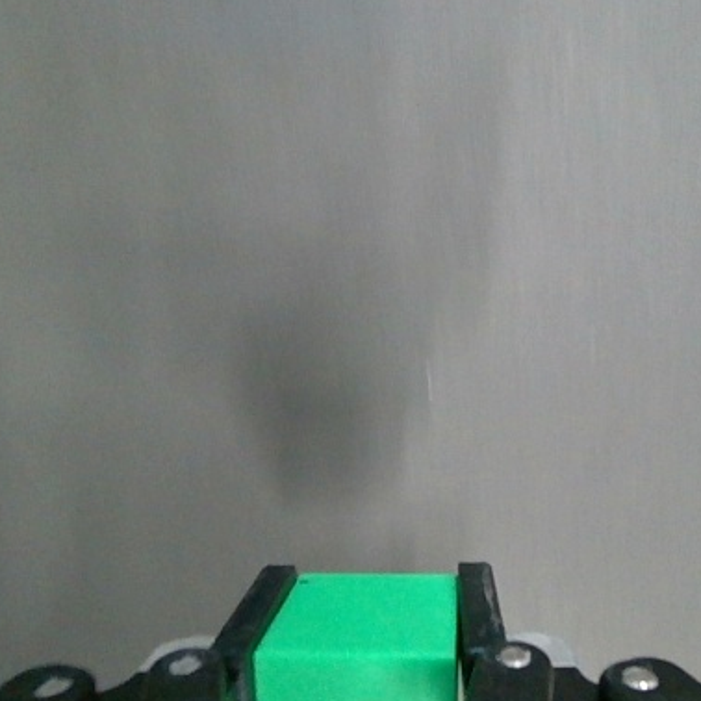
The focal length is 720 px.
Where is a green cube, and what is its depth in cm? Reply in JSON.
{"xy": [355, 661], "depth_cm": 12.0}
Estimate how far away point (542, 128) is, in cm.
19.8
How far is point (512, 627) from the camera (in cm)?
21.6
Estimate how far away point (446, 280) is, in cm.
20.3
